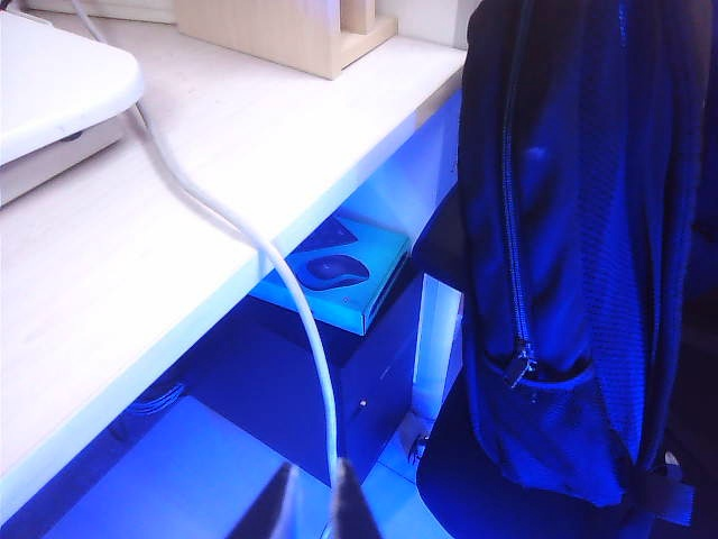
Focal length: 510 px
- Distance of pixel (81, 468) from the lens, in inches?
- Along the camera's viewing axis, pixel (81, 468) is 36.8 inches out.
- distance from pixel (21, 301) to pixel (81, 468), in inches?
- A string stretched from pixel (21, 301) to pixel (81, 468) would measure 32.1 inches.
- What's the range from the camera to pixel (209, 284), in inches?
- The range from the camera to pixel (209, 284) is 11.6 inches.
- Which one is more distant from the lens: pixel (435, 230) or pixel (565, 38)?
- Of pixel (435, 230) and pixel (565, 38), the camera is farther from pixel (435, 230).
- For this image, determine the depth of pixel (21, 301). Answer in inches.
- From where the picture was taken, pixel (21, 301) is about 11.0 inches away.
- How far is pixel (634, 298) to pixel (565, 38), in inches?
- The segment joining pixel (634, 298) and pixel (565, 38) has a length of 6.9 inches.
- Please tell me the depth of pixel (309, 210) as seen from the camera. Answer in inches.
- From the lens, pixel (309, 210) is about 13.6 inches away.
